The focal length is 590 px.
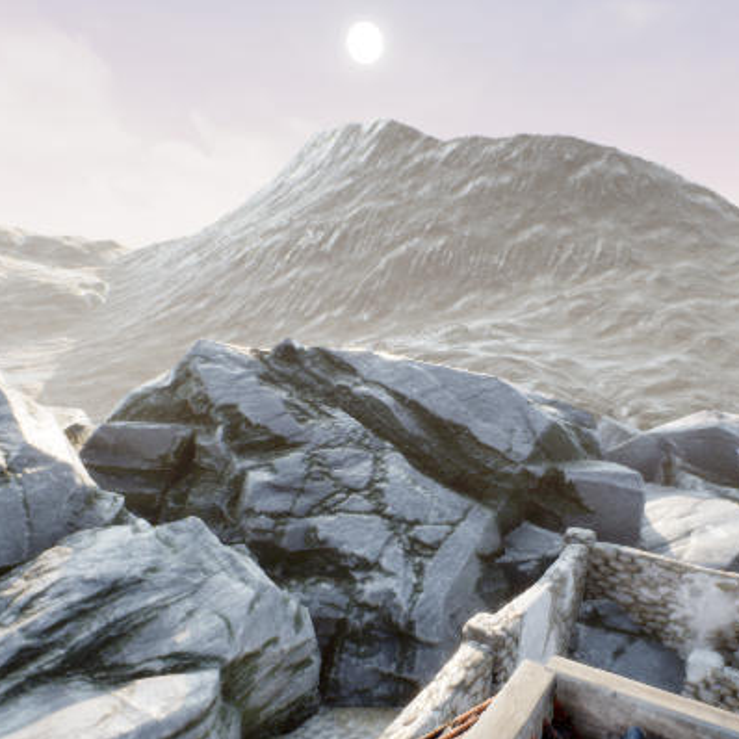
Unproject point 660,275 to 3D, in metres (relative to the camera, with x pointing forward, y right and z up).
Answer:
(72.34, 36.51, 11.52)

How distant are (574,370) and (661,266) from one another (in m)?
37.5

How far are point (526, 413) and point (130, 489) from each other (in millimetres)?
12100

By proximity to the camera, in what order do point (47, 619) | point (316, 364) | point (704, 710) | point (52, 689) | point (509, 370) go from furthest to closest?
point (509, 370)
point (316, 364)
point (47, 619)
point (52, 689)
point (704, 710)

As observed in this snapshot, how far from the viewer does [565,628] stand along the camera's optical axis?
12.8 meters

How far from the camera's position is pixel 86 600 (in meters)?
10.6

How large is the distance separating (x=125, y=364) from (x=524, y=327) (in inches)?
2079

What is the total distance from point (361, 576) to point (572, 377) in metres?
37.4

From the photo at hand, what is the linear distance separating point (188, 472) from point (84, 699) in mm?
9221

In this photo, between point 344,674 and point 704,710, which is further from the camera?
point 344,674

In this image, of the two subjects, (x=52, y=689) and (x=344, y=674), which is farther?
(x=344, y=674)

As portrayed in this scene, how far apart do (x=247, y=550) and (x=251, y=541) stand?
235 mm

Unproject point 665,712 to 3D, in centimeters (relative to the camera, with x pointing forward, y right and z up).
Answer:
(267, 145, -169)

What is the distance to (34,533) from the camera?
12.4 metres

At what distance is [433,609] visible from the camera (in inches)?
485

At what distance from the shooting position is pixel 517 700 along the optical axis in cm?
275

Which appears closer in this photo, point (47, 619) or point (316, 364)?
point (47, 619)

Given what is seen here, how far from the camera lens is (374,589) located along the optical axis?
41.8ft

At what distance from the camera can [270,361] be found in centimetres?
1971

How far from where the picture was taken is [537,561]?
1519 centimetres

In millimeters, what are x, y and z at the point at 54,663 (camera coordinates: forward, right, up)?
(9604, -4958, -4718)

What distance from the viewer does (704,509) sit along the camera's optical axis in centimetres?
1767

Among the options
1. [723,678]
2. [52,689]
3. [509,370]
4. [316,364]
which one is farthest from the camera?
[509,370]
